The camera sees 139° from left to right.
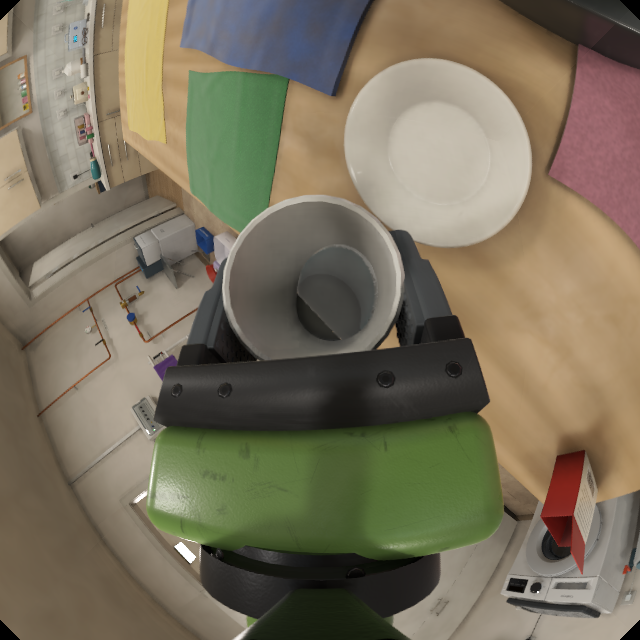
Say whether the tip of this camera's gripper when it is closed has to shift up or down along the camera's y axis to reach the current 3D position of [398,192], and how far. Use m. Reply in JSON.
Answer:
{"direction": "up", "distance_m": 0.056}

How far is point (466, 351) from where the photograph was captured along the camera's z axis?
0.203 feet

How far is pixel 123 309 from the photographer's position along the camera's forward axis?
2.231 m

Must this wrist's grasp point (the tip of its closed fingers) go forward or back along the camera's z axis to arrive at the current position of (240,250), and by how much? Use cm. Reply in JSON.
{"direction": "back", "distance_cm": 2.8}

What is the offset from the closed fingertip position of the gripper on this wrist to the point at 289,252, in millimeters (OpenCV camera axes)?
(-16, -12, 9)

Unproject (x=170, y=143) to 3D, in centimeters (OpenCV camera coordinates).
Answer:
(-25.1, -29.6, 32.3)

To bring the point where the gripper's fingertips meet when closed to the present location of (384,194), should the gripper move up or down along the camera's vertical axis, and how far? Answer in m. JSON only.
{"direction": "up", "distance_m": 0.055}

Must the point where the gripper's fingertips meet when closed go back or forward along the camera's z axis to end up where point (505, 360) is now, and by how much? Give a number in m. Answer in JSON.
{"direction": "forward", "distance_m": 0.036}

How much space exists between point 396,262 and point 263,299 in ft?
0.234

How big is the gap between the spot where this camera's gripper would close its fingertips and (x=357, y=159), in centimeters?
8.1

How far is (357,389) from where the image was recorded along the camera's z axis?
62 millimetres

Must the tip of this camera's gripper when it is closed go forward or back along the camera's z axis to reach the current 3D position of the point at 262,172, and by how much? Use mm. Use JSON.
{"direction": "forward", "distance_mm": 102}

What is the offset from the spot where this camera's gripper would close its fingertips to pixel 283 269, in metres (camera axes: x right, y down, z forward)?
(-0.020, -0.005, 0.019)

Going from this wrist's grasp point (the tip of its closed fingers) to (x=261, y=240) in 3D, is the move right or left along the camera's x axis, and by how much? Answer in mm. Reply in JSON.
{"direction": "left", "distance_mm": 25}

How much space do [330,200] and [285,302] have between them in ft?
0.278

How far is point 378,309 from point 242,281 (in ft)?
0.217

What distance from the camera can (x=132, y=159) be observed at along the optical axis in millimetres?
1366

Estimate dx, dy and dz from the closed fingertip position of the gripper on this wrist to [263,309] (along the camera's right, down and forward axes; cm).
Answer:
(-2.8, 1.9, 0.2)

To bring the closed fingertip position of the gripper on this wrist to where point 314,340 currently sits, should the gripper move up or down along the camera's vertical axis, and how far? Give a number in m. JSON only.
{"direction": "down", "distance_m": 0.038}

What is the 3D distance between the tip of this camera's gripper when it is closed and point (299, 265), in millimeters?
36
